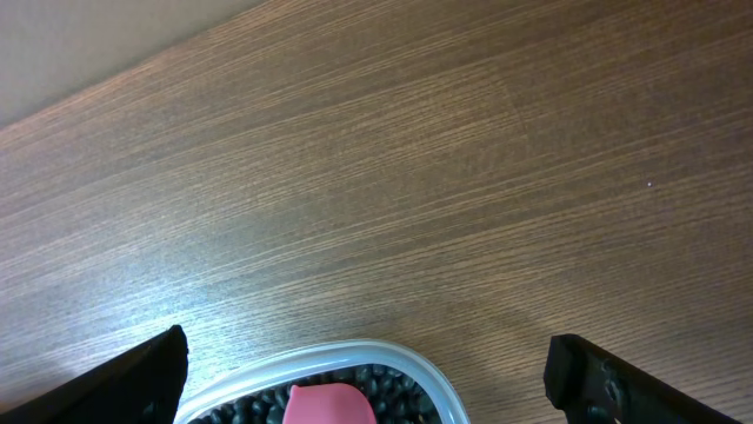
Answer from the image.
Tell me the gap between the fingertips and the pink scoop.
Around 10.9cm

